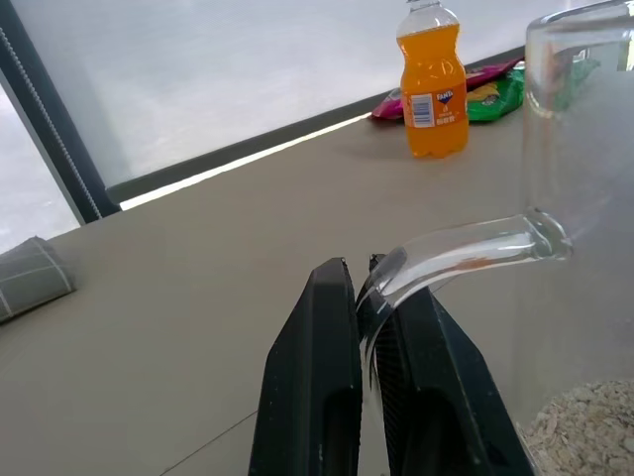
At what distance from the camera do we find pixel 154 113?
2.135 ft

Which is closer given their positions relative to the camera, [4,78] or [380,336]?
[380,336]

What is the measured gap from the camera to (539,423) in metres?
0.13

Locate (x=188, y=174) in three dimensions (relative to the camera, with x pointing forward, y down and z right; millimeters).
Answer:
(713, -118, -237)

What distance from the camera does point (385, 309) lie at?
0.07 m

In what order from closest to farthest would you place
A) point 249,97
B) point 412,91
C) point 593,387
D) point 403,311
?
1. point 403,311
2. point 593,387
3. point 412,91
4. point 249,97

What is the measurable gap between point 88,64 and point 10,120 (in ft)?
0.45

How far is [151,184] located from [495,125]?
551mm

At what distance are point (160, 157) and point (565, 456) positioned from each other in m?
0.69

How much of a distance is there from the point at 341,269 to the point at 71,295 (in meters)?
0.31

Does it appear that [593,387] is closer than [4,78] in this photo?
Yes

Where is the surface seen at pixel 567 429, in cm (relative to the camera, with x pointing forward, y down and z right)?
(12.1, 6.1, 7.9)

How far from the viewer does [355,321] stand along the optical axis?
7.0cm

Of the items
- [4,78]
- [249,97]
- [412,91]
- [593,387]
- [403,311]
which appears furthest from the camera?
[249,97]

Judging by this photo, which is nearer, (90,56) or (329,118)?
(90,56)

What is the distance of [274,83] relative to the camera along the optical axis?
745 millimetres

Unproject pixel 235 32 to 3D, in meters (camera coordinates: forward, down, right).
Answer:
(0.680, -0.363, -0.145)

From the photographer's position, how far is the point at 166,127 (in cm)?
66.8

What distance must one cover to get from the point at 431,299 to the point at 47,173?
691mm

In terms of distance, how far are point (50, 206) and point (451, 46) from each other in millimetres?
612

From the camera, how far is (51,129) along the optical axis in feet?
1.87

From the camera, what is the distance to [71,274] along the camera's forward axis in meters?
0.35

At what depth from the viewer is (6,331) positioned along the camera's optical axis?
0.28m
